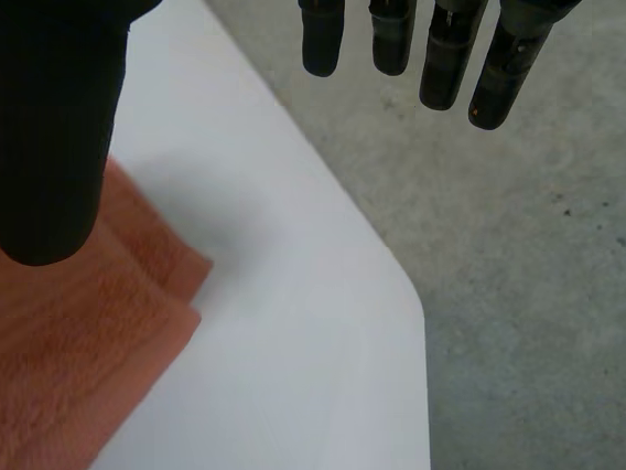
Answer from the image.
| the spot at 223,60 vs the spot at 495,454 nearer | the spot at 223,60 |
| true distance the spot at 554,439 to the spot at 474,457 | 12.5cm |
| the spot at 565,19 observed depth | 44.7cm |
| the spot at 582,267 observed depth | 54.7cm |
